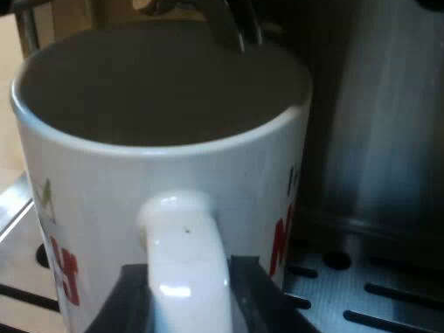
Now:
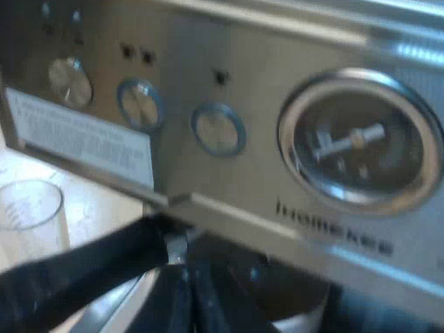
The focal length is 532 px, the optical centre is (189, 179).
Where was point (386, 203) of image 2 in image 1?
out of view
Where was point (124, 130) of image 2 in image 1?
out of view
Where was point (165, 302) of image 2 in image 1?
on the gripper
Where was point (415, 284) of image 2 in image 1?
out of view
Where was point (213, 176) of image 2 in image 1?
out of view
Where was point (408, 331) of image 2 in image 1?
out of view
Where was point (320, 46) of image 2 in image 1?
out of view
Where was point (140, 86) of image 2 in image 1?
out of view
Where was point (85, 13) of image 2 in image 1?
out of view
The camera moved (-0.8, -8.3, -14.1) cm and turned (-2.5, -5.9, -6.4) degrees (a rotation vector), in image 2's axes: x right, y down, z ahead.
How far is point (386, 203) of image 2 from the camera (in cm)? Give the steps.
Match in image 1: out of view, so can't triangulate
Estimated depth ≈ 16.1 cm
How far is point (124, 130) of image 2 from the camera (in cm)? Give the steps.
Match in image 1: out of view, so can't triangulate
Estimated depth ≈ 19.9 cm
